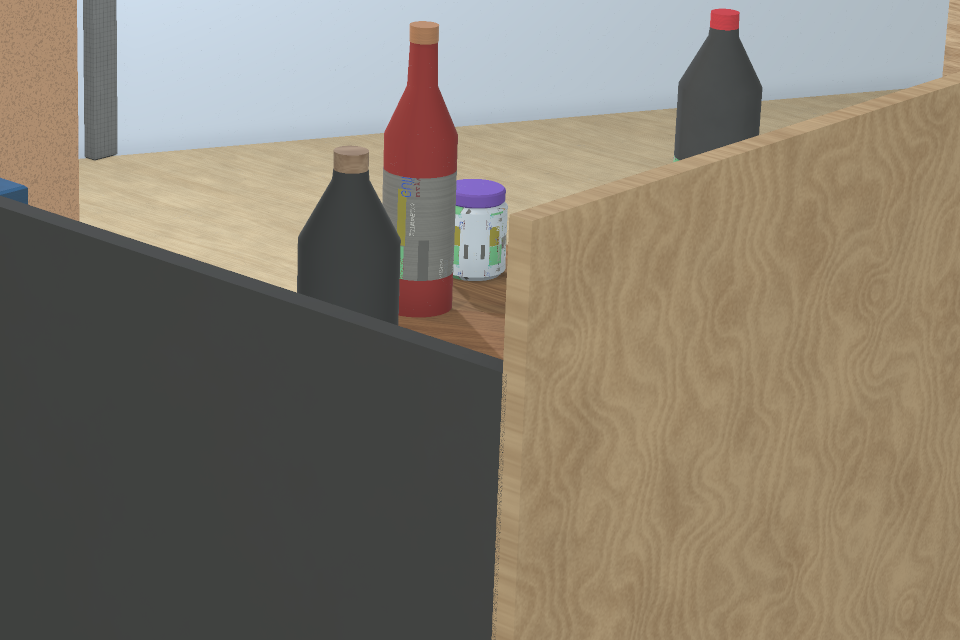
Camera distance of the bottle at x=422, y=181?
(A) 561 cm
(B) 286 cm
(B) 286 cm
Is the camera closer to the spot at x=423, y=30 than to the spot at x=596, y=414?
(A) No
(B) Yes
(A) No
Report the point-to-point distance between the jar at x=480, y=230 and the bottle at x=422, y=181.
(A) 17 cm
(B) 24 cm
(A) 17 cm
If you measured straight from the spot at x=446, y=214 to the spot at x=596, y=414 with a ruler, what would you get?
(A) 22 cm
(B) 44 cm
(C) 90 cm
(C) 90 cm
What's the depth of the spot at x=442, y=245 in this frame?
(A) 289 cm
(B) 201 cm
(A) 289 cm
